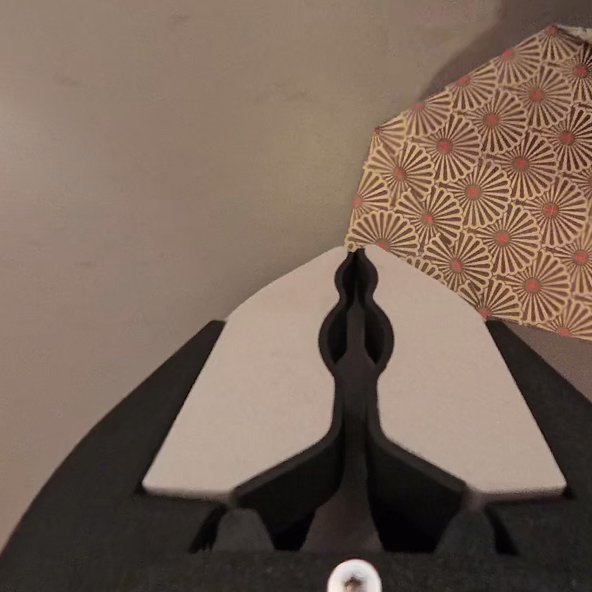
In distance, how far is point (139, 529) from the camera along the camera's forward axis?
0.063 m

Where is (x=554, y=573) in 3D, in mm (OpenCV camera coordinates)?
(30, 32, 47)

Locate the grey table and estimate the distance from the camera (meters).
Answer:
[65,101], 0.173 meters

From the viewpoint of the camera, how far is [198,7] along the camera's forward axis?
0.167 meters

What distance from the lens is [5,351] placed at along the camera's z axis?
16.6cm

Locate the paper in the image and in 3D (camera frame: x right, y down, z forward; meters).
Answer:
(529, 192), at (0.079, -0.035, 0.135)

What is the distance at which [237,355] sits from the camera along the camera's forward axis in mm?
89

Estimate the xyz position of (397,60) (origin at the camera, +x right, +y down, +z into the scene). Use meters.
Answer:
(0.038, -0.084, 0.149)

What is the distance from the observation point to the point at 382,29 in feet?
0.498

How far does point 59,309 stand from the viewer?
16.4cm

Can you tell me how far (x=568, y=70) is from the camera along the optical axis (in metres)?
0.136

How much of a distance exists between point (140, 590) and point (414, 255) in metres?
0.115

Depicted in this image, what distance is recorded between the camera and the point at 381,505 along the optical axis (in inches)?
5.30
